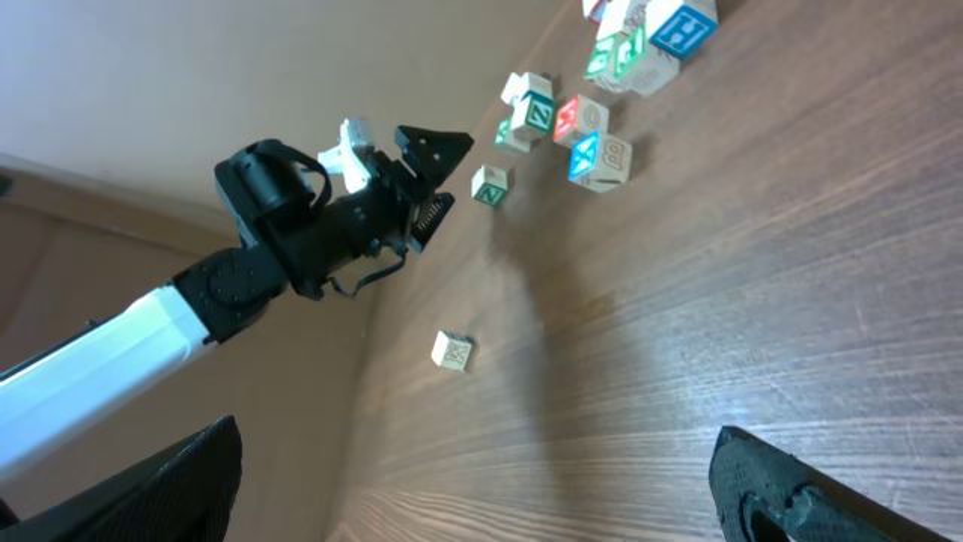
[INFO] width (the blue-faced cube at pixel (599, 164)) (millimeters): 41
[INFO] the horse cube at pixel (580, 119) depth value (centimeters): 37.1
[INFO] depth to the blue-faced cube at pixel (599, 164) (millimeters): 328
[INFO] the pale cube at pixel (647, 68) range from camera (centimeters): 31.7
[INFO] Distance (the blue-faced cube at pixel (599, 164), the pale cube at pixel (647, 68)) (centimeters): 6.8
